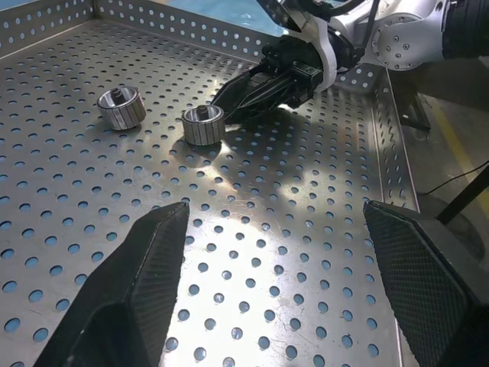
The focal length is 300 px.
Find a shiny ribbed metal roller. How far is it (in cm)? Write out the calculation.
Pixel: (204, 128)
Edge pixels: (183, 127), (223, 122)
Apparent size = √((223 − 183)² + (127 − 122)²) = 40 px
Physical size ≈ 3.3 cm
Distance = focal length × physical size ÷ apparent size = 300 × 3.3 ÷ 40 = 24.8 cm
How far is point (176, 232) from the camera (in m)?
0.087
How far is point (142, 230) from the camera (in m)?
0.075
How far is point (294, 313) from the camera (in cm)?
16.6
